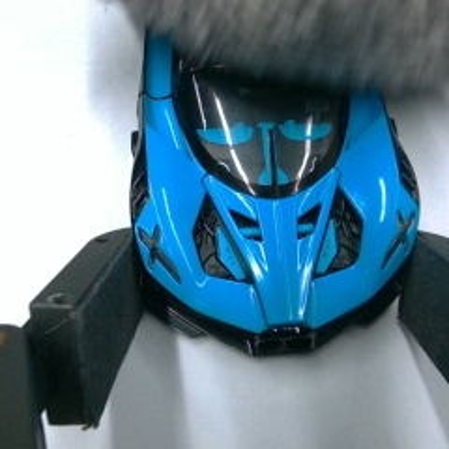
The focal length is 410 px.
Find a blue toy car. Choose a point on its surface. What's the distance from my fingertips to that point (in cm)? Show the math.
Where the fingertips would meet: at (263, 248), depth: about 11.2 cm
Blue toy car: at (274, 191), depth: about 8.3 cm
Forward = object depth - fingertip depth = 8.3 - 11.2 = -2.9 cm
Right of the fingertips: about 0.0 cm
Down from the fingertips: about -1.3 cm
Total distance = sqrt(forward^2 + right^2 + down^2) = sqrt((-2.9)^2 + 0.0^2 + (-1.3)^2) = 3.2 cm
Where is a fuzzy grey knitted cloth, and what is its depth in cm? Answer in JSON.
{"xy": [399, 45], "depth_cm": 9.2}
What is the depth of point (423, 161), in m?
0.126
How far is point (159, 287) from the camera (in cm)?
8.1
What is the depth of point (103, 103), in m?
0.135
